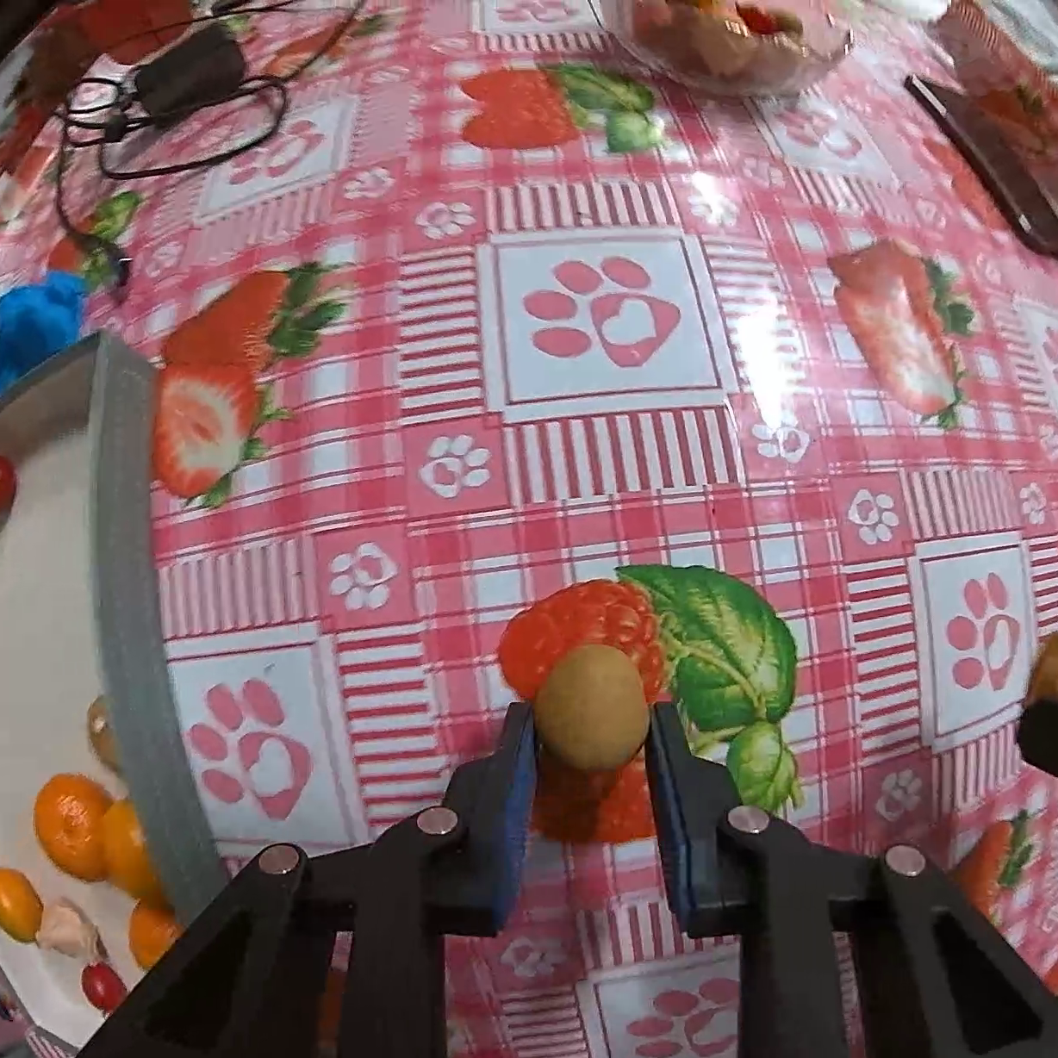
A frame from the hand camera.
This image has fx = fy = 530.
> Is the round brown-green fruit at pixel <590, 701> more than 1 cm wide, edge to edge? Format: JSON
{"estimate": true}
> Please tell me the depth of the round brown-green fruit at pixel <590, 701> as seen from the camera. Give it in centimeters. Roughly is fine. Format: JSON
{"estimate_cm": 11}
